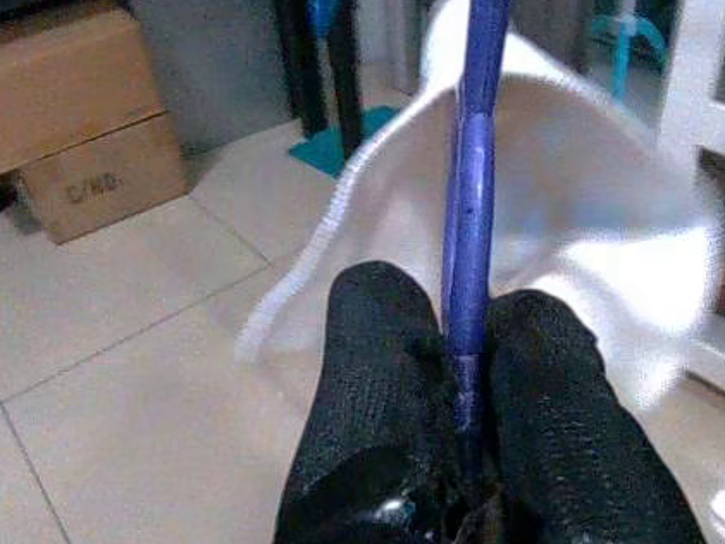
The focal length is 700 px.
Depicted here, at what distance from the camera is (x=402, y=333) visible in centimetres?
7.7

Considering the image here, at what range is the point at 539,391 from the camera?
6.7 centimetres

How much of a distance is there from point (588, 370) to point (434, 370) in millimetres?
16

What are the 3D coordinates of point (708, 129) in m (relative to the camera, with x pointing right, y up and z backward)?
(0.420, 0.172, -0.810)

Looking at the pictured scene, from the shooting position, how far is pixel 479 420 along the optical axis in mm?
77

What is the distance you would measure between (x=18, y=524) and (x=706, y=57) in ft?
3.537

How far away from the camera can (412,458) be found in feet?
0.202

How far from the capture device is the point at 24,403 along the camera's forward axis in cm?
115.2

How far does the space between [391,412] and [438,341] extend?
0.050 ft

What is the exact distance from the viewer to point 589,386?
0.068m

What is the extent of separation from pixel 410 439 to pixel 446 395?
0.040ft

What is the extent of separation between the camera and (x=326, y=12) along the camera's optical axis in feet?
1.881

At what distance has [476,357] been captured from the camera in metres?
0.082

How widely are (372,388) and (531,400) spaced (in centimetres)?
1.6

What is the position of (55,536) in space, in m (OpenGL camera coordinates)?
(-0.412, -0.356, -0.963)

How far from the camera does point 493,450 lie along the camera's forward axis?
2.93 inches

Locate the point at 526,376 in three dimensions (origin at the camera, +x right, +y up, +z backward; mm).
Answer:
(17, -11, -70)
